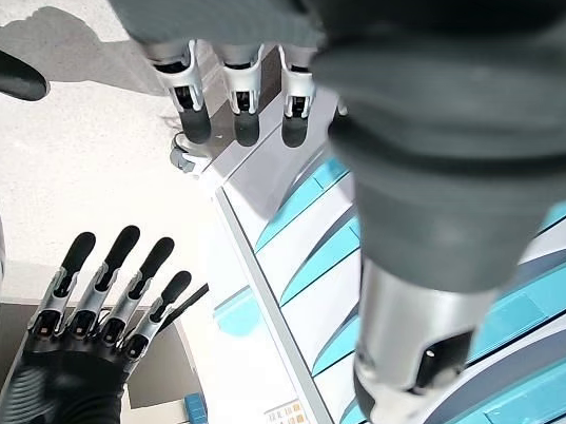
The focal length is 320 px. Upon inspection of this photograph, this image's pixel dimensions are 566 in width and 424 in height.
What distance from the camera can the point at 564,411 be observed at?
0.308m

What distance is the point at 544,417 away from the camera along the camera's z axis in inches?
12.33

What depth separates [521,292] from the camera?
353 mm

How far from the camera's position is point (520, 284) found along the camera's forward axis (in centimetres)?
35.5

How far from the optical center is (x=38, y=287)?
3.161 feet

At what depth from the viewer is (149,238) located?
1.052m
